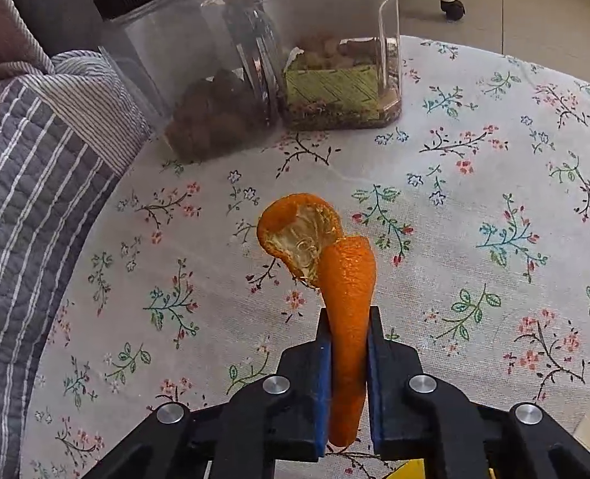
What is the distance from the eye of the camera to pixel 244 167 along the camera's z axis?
24.0 centimetres

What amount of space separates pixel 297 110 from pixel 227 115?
5.1 centimetres

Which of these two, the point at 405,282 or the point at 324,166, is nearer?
the point at 405,282

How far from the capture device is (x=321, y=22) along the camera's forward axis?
174mm

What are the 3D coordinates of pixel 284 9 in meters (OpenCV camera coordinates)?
(-0.012, -0.134, 0.169)

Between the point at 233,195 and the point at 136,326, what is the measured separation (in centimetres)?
11.2

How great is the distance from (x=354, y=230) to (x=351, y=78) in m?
0.103

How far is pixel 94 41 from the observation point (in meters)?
0.227

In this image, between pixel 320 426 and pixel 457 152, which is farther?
pixel 457 152

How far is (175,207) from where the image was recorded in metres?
0.242

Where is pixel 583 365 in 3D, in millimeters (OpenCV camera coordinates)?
(153, 71, 128)

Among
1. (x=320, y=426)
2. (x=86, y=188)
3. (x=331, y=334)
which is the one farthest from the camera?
(x=86, y=188)

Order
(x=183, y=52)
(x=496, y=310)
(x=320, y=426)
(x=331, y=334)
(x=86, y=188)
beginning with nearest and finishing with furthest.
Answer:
(x=320, y=426), (x=331, y=334), (x=496, y=310), (x=183, y=52), (x=86, y=188)

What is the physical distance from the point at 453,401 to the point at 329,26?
0.200 meters

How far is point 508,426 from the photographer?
0.058 metres

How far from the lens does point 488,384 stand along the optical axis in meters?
0.143

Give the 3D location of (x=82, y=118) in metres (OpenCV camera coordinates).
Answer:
(-0.178, -0.095, 0.228)

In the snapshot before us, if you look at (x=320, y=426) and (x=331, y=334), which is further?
(x=331, y=334)

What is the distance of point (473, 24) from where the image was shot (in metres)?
0.659

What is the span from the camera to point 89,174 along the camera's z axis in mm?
248

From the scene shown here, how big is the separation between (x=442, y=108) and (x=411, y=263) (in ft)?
0.415

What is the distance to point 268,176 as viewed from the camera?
23.2 centimetres

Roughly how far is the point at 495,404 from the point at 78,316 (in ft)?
0.943
